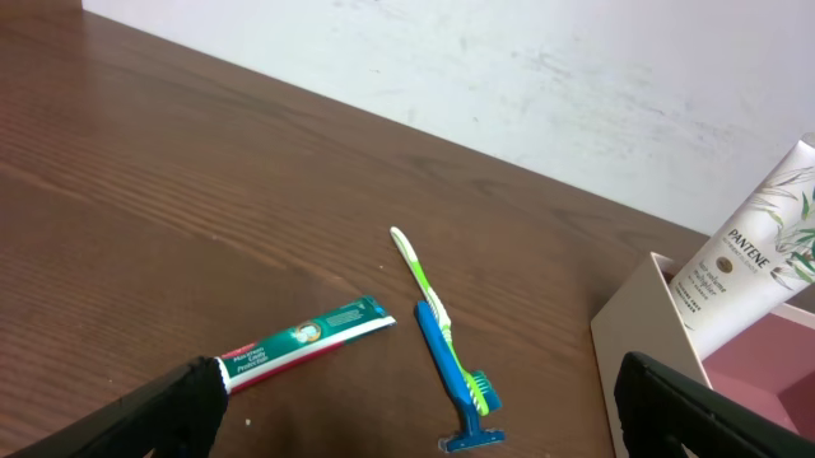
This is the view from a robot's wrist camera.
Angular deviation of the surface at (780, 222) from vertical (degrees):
19°
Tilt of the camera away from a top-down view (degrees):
54°
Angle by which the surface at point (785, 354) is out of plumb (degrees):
1°
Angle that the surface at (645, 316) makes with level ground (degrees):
90°
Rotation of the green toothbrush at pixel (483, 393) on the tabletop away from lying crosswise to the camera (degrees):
46°
